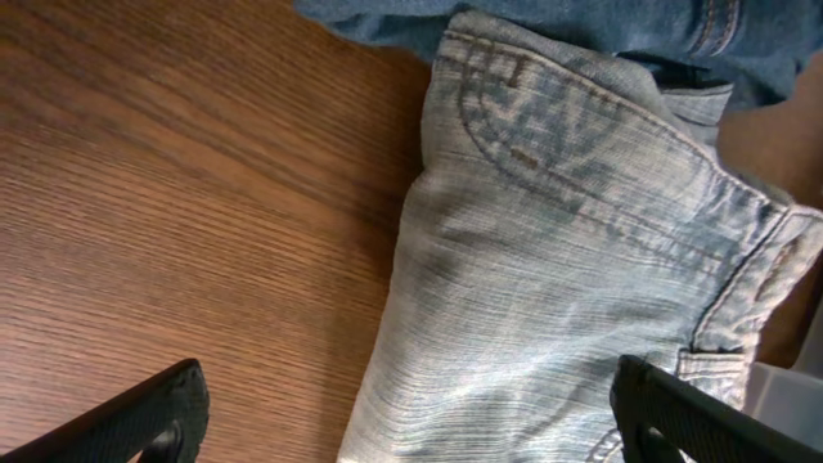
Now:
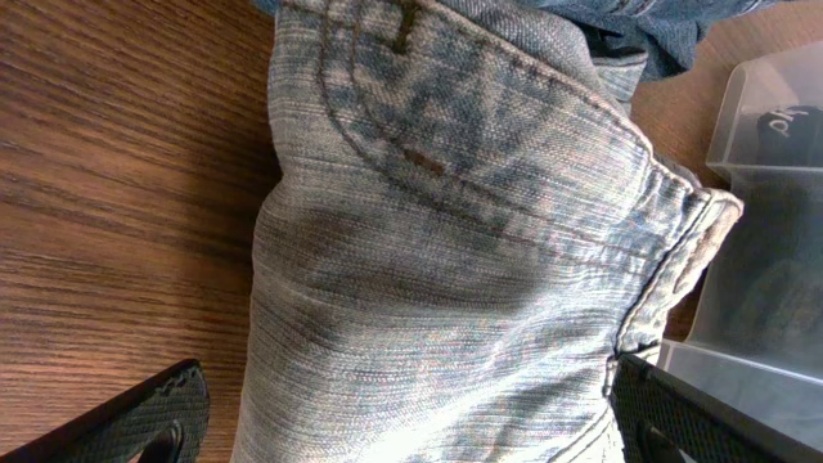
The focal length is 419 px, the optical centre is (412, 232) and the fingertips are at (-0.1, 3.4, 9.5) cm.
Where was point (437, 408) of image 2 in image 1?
[521, 346]
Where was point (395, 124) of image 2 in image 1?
[506, 132]
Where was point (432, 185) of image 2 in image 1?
[528, 174]
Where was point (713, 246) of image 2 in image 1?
[801, 261]
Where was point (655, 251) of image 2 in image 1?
[731, 256]
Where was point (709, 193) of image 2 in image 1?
[786, 206]
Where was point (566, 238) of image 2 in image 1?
[631, 223]
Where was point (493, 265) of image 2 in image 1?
[569, 235]
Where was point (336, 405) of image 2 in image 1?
[449, 322]
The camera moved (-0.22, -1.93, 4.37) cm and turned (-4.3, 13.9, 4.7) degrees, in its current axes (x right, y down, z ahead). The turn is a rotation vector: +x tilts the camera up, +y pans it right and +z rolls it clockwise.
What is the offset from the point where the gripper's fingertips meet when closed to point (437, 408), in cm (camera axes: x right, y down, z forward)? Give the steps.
In image 1: (521, 346)
Lens distortion: small
With the camera's turn undone = (521, 346) rotated by (4.3, -13.9, -4.7) degrees = (423, 305)
Disparity in y = 305 - 408 = -103 px
Pixels from centre = 305 - 232 = 73 px
Depth = (focal length · move down - pixels from centre · move ahead) / disparity = (419 · (-1.93) - 73 · 4.37) / (-103) = (-808.67 - 319.01) / (-103) = -1127.68 / (-103) = 10.9 cm
Right of the camera = (x - centre x) · depth / focal length = (437 - 412) · 10.9 / 419 = 0.7 cm
Down from the camera = (y - centre y) · depth / focal length = (408 - 232) · 10.9 / 419 = 4.6 cm
Offset = (right, down, depth) - fingertips = (0.7, 4.6, 10.9) - (-0.1, 3.4, 9.5) = (0.8, 1.2, 1.4) cm
Would closing now pinch that exact spot? maybe
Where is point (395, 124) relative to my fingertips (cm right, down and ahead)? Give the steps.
In image 1: (506, 132)
Lens distortion: small
With the camera's turn undone = (506, 132) rotated by (4.3, -13.9, -4.7) degrees = (394, 97)
Disparity in y = 97 - 124 = -27 px
Pixels from centre = 97 - 232 = -135 px
Depth = (focal length · move down - pixels from centre · move ahead) / disparity = (419 · (-1.93) - (-135) · 4.37) / (-27) = (-808.67 - (-589.95)) / (-27) = -218.72 / (-27) = 8.1 cm
Right of the camera = (x - centre x) · depth / focal length = (395 - 412) · 8.1 / 419 = -0.3 cm
Down from the camera = (y - centre y) · depth / focal length = (124 - 232) · 8.1 / 419 = -2.1 cm
Offset = (right, down, depth) - fingertips = (-0.3, -2.1, 8.1) - (-0.1, 3.4, 9.5) = (-0.2, -5.5, -1.4) cm
Would closing now pinch that exact spot? no
